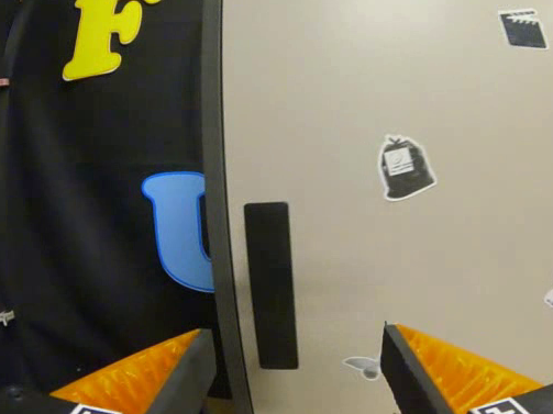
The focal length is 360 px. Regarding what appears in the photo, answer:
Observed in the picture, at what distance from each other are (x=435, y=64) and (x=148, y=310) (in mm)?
797

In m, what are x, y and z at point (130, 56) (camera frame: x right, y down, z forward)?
(-0.350, -0.398, 0.728)

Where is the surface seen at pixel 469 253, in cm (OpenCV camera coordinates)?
(14.3, 4.2, 23.9)

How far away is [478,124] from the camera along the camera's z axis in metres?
0.23

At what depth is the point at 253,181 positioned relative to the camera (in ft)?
0.86

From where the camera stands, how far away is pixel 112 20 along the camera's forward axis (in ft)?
2.36

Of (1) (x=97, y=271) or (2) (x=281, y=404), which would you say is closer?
(2) (x=281, y=404)

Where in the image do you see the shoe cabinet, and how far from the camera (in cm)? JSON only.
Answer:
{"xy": [419, 192], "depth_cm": 24.1}

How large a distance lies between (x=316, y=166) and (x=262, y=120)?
0.06 metres

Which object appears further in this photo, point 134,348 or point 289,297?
point 134,348

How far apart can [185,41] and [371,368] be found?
79.5 centimetres

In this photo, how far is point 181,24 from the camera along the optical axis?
71.7cm

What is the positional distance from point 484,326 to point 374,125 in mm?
206

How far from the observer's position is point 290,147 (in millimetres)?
253

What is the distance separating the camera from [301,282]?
0.864ft

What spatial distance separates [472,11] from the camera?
21.6 cm

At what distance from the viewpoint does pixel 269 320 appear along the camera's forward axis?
0.899ft

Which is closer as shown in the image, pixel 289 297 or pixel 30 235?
pixel 289 297

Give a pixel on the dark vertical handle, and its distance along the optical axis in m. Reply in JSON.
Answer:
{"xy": [271, 284], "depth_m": 0.269}
